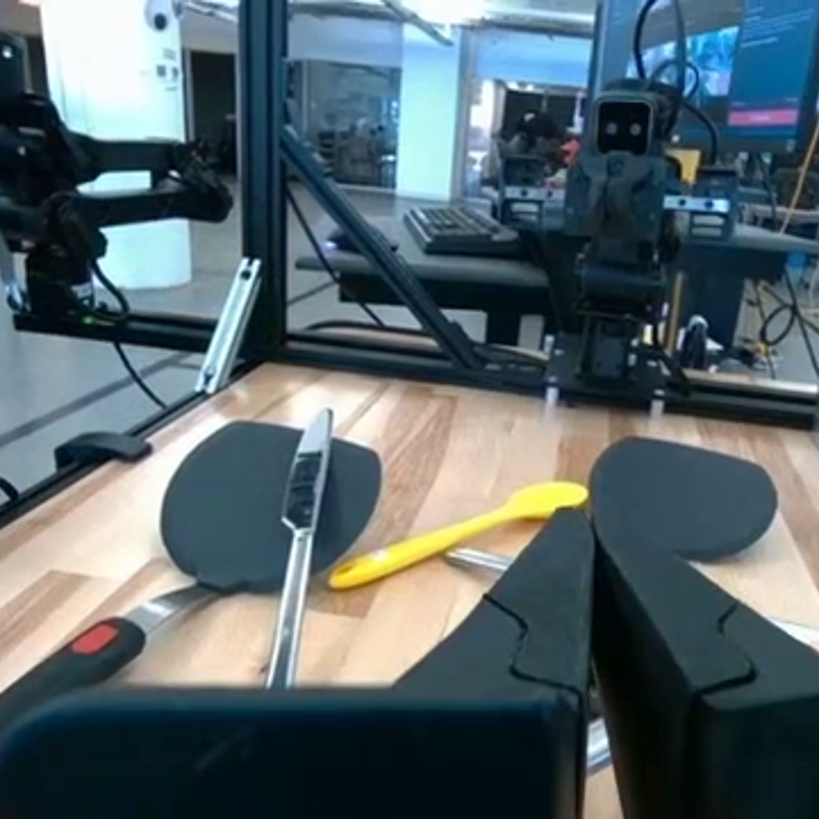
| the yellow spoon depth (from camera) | 44.8 cm |
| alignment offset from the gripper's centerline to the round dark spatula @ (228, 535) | left by 17.3 cm, down by 15.3 cm |
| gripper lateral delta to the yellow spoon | left by 6.8 cm |
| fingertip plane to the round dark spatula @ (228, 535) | 26.7 cm |
